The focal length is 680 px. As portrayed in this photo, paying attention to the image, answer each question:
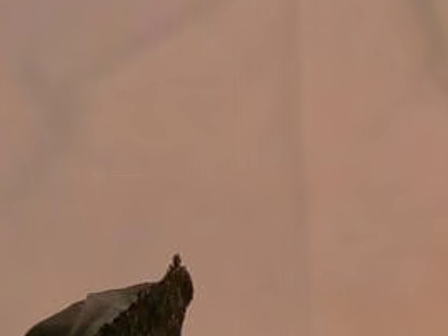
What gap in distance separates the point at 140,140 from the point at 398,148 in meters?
0.184

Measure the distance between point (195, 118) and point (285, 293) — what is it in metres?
0.153

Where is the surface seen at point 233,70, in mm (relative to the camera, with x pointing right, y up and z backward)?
(9, 73, -533)

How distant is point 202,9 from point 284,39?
0.235 feet

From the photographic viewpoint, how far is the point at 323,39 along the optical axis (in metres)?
0.554

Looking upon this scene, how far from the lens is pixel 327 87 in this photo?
523 millimetres

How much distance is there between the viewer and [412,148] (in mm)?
486

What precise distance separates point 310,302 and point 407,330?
6.3 cm

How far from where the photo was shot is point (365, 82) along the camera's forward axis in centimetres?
52.5

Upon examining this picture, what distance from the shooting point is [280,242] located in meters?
0.443

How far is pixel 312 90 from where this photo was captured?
52.1 cm

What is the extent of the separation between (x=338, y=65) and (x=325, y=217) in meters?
0.142

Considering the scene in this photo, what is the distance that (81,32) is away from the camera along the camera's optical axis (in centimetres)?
55.5

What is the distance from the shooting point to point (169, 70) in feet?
1.748

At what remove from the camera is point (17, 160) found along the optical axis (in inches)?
19.07

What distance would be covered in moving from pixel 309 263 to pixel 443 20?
0.261 meters

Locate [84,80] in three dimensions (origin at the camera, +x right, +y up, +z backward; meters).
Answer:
(-0.101, 0.063, -0.527)

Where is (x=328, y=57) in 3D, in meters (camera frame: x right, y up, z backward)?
(0.083, 0.087, -0.541)
